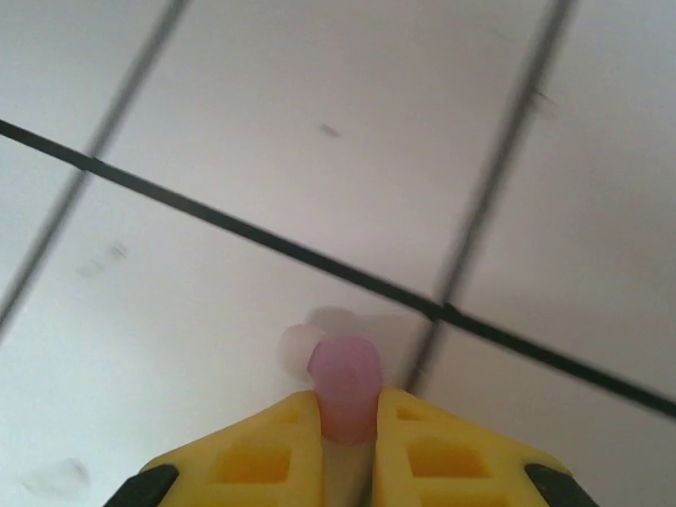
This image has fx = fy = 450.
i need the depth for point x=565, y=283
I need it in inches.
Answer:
3.8 in from the camera.
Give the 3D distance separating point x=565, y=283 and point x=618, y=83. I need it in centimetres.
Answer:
It's about 5.0 cm.
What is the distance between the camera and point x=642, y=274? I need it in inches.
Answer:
The depth is 3.8 in.
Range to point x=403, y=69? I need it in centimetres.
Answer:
Approximately 11.4 cm.
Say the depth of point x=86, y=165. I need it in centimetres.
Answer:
About 12.0 cm.
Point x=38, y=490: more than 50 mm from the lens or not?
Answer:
Yep.
